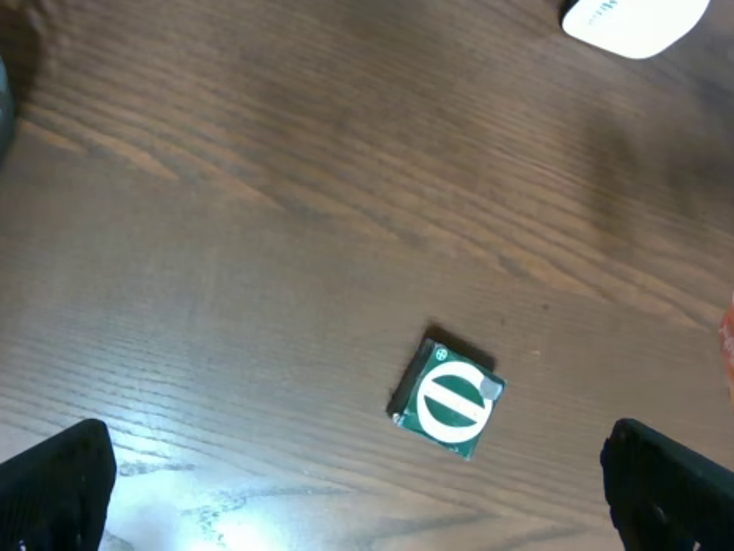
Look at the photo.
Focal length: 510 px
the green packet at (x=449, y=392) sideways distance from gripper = 7 cm right
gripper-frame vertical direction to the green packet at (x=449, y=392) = down
